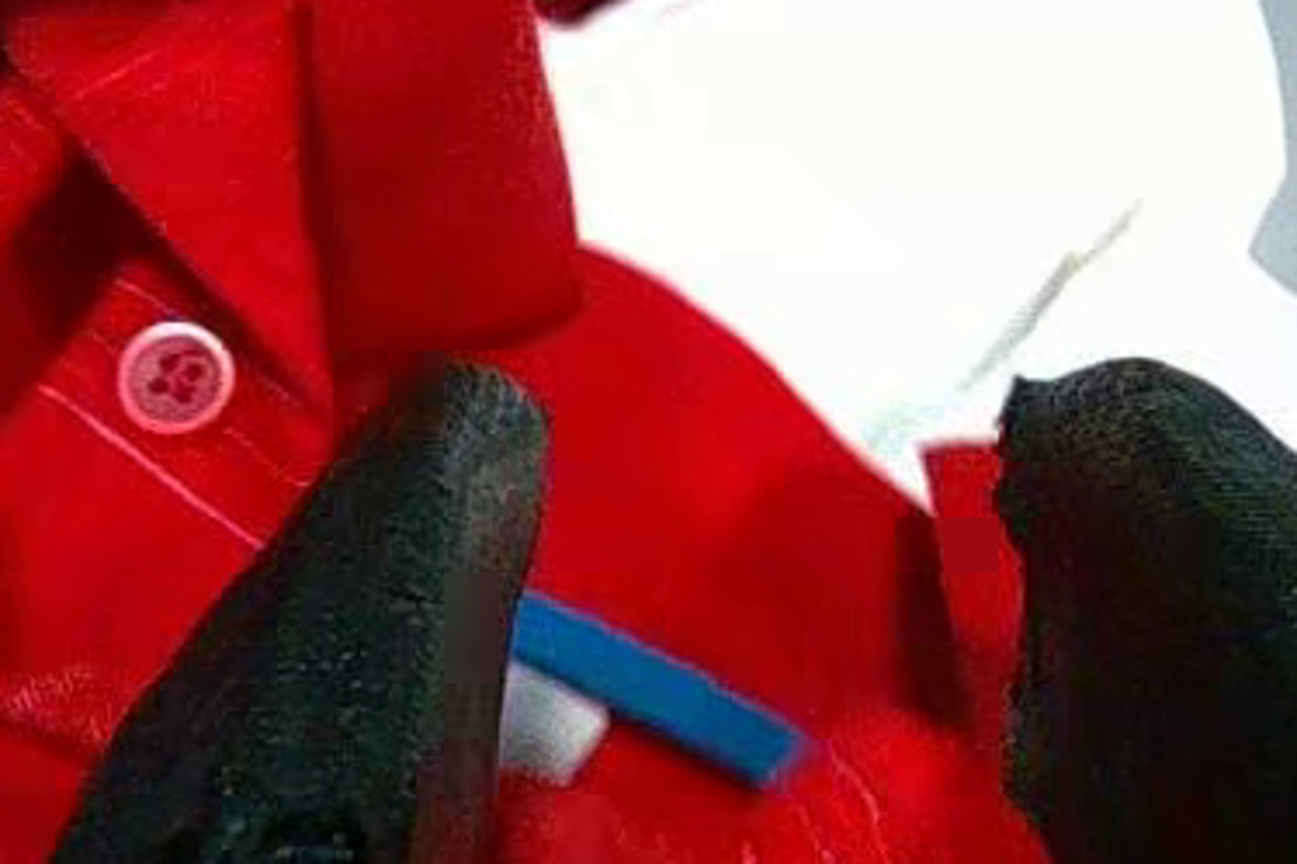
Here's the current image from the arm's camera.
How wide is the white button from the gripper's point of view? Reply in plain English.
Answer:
Edge to edge, the white button spans 1.1 centimetres.
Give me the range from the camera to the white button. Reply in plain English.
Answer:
In this image, the depth of the white button is roughly 14.5 centimetres.
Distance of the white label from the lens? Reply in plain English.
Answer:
The white label appears at a camera distance of 13.5 centimetres.
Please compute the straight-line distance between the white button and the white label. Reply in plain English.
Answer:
The distance from the white button to the white label is 5.3 centimetres.
